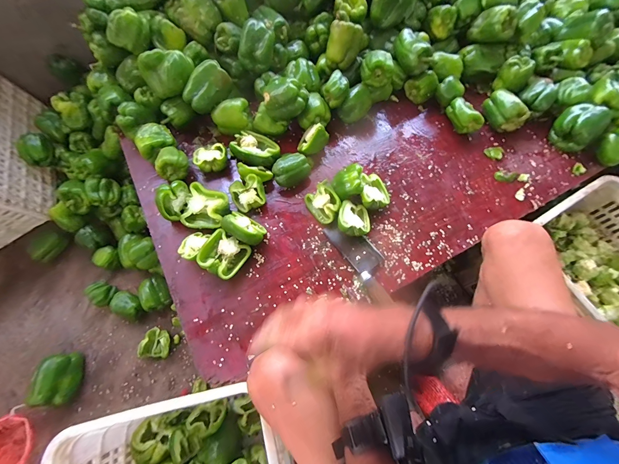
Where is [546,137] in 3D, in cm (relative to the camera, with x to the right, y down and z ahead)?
(62.3, -24.8, 73.3)

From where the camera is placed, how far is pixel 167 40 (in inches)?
26.30

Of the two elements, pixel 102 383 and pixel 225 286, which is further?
pixel 102 383

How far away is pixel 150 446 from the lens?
629 millimetres

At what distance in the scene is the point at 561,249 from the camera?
737 mm

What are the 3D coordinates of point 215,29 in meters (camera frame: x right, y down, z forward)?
(-0.233, -0.499, 0.688)

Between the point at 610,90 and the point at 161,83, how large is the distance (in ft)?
3.56

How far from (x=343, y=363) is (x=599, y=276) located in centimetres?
80.1

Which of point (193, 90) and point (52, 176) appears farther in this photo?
point (52, 176)

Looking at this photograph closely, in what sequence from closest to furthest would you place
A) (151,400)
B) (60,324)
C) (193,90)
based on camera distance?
(193,90)
(151,400)
(60,324)

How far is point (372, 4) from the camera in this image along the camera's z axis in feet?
2.42

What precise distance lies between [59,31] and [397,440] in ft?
4.62

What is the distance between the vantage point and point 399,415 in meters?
0.37

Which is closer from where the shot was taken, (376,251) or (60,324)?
(376,251)

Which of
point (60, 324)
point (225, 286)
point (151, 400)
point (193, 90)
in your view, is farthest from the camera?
point (60, 324)

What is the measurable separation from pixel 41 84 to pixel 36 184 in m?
0.39

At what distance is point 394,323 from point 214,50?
2.542ft

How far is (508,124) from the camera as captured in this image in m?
0.73

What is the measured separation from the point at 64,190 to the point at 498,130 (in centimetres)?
120.6

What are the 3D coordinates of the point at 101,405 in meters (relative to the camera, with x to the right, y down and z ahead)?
(-0.596, 0.499, 0.799)

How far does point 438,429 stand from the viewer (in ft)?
1.42

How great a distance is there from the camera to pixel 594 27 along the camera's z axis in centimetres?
72.1

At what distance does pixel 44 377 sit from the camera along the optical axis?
737 millimetres
